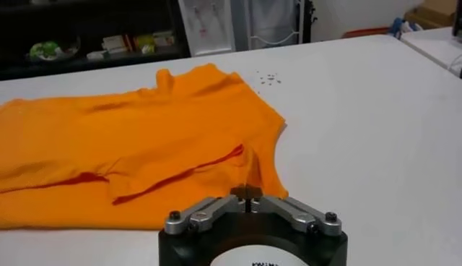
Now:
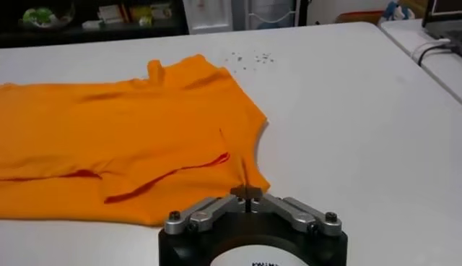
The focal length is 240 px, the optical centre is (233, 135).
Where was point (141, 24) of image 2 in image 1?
[144, 52]
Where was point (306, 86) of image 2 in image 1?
[323, 110]
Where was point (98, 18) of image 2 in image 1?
[102, 48]
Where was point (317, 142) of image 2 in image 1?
[347, 186]
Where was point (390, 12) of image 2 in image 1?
[397, 28]
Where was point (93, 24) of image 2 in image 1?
[97, 54]
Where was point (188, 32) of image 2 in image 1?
[191, 56]
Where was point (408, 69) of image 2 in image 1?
[448, 84]
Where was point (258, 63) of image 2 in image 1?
[263, 85]
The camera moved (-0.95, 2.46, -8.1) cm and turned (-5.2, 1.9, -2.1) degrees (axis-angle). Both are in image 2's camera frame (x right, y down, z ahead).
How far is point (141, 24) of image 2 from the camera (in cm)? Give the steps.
Match in image 1: (144, 52)
Lens distortion: small
Corrected for the turn = (144, 52) rotated by (5.2, -1.9, 2.1) degrees = (135, 22)
Parallax in x = 135 - 141 = -6 px, too small to triangulate
Depth ~ 163.3 cm
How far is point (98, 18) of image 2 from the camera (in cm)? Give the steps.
Match in image 1: (102, 48)
Lens distortion: small
Corrected for the turn = (102, 48) rotated by (5.2, -1.9, 2.1) degrees = (90, 15)
Parallax in x = 90 - 98 = -8 px, too small to triangulate
Depth ~ 179.4 cm
